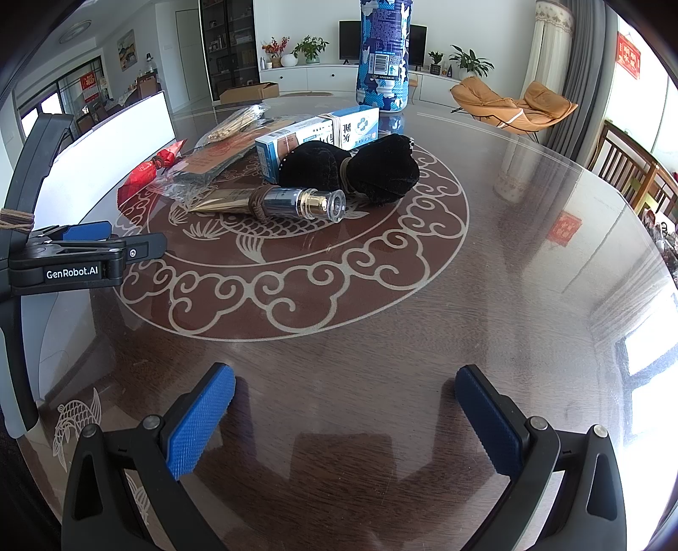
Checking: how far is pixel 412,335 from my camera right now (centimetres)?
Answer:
Maybe 12.6 cm.
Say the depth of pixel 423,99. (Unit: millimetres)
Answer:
Looks like 1980 mm.
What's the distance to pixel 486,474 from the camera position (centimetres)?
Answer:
Around 8.3 cm.
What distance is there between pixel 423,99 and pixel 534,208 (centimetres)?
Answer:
They're about 260.2 cm apart.
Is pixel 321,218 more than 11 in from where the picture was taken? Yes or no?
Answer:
no
